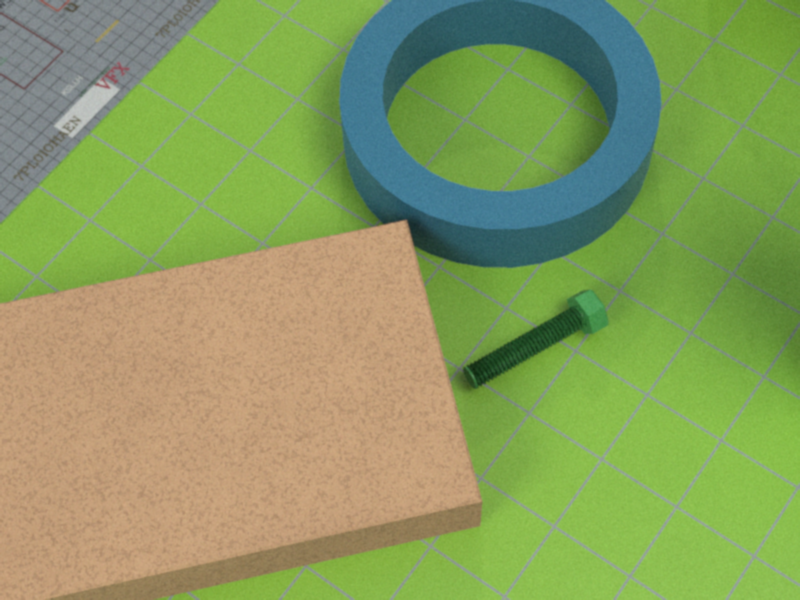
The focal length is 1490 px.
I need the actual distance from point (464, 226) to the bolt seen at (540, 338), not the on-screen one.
distance from point (464, 226) to the bolt seen at (540, 338) is roughly 42 mm
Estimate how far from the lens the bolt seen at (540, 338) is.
The bolt seen at (540, 338) sits 454 mm from the camera.
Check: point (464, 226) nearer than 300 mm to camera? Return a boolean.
false
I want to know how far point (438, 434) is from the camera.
Seen from the camera, point (438, 434) lies at a depth of 426 mm.
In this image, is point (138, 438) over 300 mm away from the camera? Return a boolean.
true
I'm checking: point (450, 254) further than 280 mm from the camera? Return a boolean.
true
